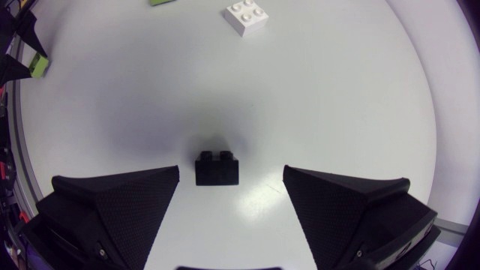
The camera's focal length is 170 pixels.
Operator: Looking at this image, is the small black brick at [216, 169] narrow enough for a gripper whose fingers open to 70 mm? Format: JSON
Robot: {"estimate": true}
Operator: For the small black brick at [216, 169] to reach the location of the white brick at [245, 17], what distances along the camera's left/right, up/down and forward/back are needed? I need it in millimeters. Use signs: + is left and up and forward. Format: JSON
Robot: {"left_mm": -24, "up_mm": 134, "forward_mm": 19}
